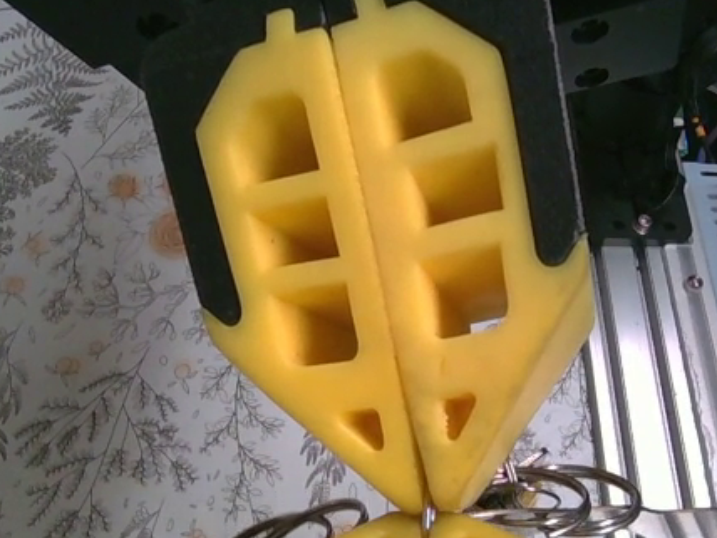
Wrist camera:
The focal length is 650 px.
Question: Need the farther of pixel 14,198 and the flat silvery key near 696,527 from the camera.
Answer: Pixel 14,198 is further.

Question: Need the farther of pixel 637,260 and pixel 307,156 from the camera.
Answer: Pixel 637,260 is further.

Question: Need the farther of pixel 347,346 and pixel 634,245 from the camera.
Answer: Pixel 634,245 is further.

Question: Need the farther of pixel 652,129 and pixel 263,14 from the camera.
Answer: Pixel 652,129 is further.

